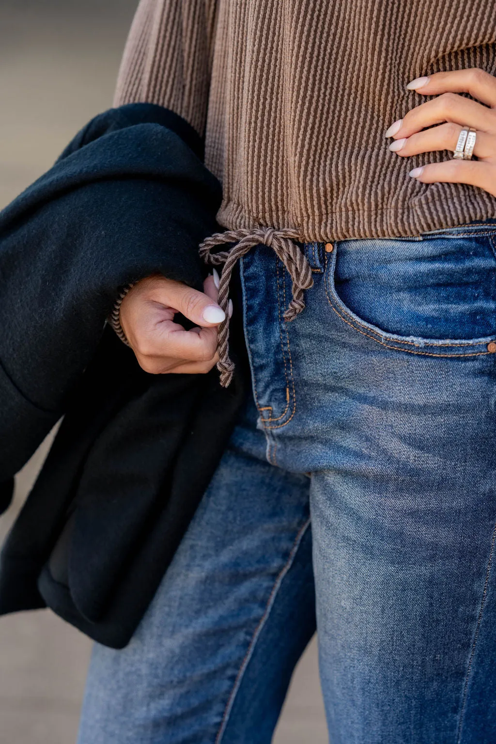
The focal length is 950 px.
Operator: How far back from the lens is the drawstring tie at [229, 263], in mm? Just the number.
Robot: 923
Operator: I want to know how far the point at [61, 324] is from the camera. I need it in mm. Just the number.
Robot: 919
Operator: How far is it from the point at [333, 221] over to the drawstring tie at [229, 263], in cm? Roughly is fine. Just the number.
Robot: 11
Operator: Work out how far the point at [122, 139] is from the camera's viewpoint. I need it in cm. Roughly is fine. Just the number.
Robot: 96
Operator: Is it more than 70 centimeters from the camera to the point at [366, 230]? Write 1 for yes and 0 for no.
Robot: 1
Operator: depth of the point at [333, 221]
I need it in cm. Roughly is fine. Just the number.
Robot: 88
